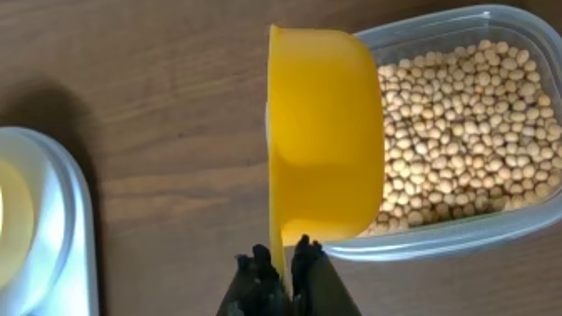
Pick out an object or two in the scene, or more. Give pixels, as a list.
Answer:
- yellow scoop [323,134]

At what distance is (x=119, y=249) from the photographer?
1.278 feet

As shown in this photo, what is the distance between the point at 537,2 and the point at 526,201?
151mm

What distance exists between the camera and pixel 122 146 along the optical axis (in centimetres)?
40.4

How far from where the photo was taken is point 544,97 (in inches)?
11.05

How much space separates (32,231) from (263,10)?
0.22m

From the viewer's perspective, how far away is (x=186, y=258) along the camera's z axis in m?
0.38

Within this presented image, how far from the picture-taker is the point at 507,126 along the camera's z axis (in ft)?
0.94

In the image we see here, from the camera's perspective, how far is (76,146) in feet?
1.36

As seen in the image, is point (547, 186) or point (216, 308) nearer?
point (547, 186)

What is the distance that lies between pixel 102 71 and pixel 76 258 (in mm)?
144

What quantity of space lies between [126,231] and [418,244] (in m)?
0.21

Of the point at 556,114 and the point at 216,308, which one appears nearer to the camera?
the point at 556,114

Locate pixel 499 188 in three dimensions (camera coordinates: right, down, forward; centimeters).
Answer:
(11.0, 1.5, 27.7)

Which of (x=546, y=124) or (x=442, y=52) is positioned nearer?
(x=546, y=124)

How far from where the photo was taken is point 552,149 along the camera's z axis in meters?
0.27

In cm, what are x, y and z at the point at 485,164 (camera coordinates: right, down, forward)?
(10.6, 0.3, 28.4)

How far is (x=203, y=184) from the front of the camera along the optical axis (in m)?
0.38
